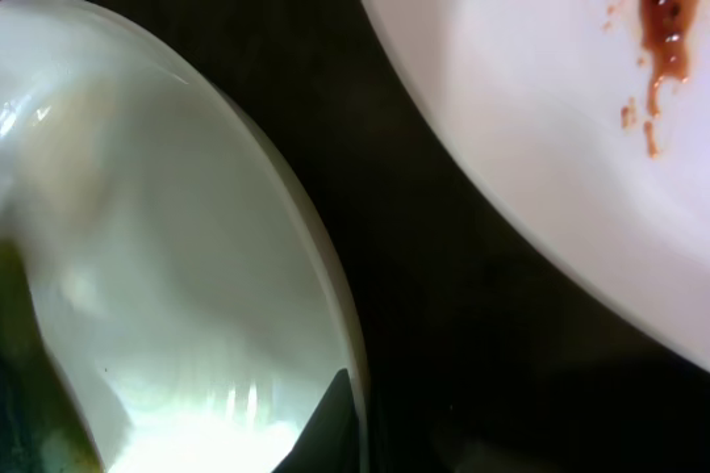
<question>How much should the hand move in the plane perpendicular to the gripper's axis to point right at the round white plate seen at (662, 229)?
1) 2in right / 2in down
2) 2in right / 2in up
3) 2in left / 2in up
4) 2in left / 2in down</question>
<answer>2</answer>
